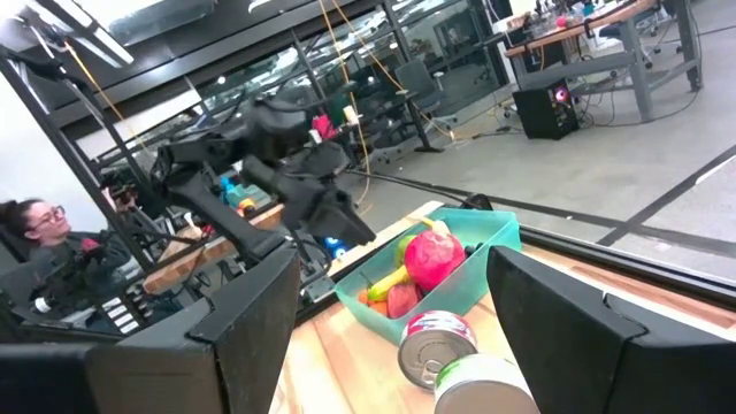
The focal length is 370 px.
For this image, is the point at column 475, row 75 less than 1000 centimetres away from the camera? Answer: Yep
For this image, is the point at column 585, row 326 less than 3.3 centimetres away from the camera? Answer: Nope
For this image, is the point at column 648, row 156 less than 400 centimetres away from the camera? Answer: Yep
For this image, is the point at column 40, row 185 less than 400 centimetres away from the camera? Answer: Yep
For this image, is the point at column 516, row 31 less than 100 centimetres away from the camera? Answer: Nope
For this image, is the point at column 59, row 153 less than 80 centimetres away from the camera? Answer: Nope
